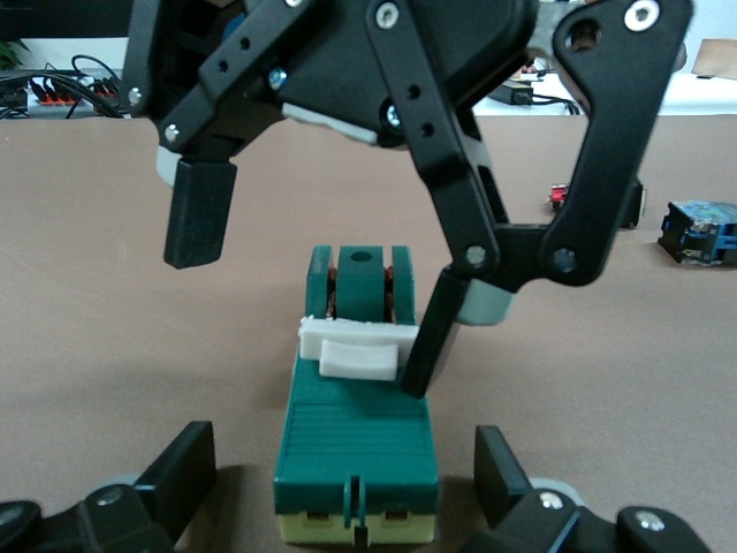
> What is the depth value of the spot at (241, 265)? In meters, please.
0.274m
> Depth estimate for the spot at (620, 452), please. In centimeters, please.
15.8cm
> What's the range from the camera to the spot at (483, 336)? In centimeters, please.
21.5cm
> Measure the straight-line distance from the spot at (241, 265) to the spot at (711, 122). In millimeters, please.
735mm
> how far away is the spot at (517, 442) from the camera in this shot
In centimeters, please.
16.1cm
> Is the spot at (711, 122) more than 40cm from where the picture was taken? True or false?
true
